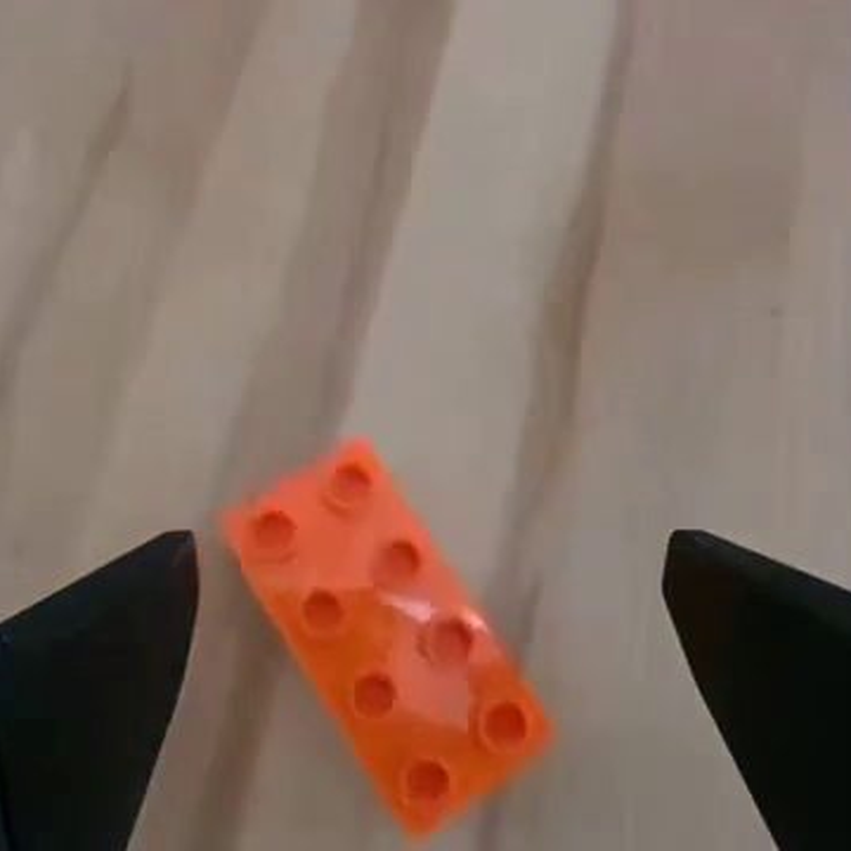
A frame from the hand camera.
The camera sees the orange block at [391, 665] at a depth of 13 centimeters.
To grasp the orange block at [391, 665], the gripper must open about 3 centimeters.
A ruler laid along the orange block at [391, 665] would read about 6 centimeters.
